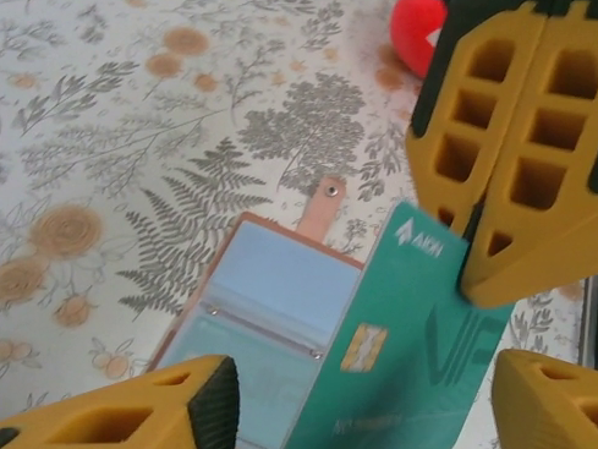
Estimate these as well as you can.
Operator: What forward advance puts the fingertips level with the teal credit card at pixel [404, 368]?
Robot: 0.7 centimeters
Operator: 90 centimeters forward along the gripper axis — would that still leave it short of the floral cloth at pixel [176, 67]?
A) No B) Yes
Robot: A)
